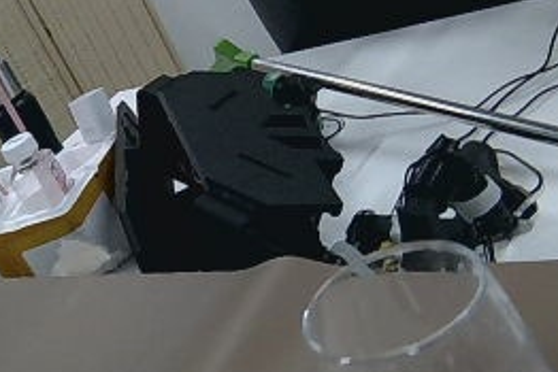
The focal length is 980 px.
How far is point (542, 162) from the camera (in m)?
0.93
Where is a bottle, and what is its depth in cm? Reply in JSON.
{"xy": [41, 181], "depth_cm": 116.4}
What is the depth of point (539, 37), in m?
1.17
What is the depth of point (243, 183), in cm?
88.5
